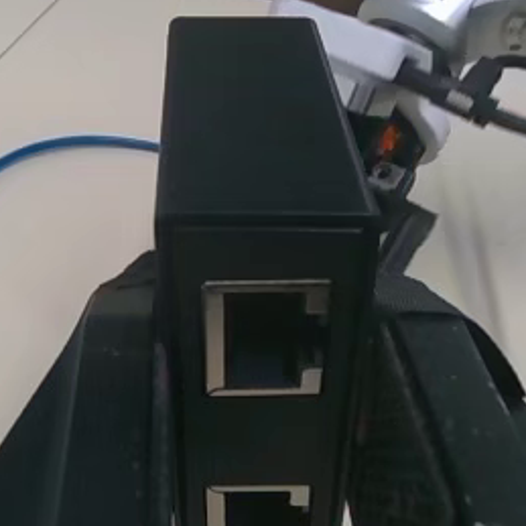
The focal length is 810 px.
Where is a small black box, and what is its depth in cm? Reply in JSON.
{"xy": [269, 218], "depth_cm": 6.9}
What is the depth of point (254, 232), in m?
0.069
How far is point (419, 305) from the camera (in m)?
0.078
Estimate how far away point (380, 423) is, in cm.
7.4
